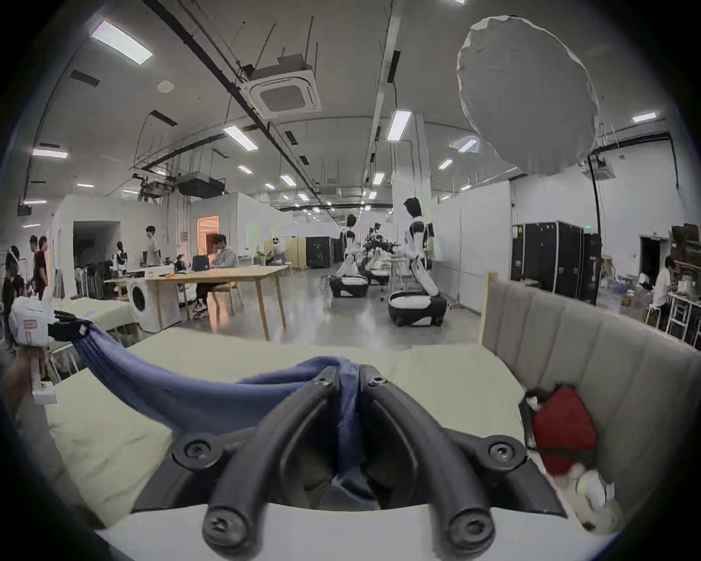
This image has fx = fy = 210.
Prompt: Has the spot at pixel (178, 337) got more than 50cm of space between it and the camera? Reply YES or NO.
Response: YES

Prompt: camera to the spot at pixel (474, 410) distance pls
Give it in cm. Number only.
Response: 48.1

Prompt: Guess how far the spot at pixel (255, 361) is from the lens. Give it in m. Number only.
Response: 0.832

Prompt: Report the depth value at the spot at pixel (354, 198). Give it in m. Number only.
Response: 8.342

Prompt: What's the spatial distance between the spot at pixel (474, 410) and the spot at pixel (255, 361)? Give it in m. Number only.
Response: 0.886

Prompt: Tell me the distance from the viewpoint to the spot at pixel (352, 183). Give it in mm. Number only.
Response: 8598

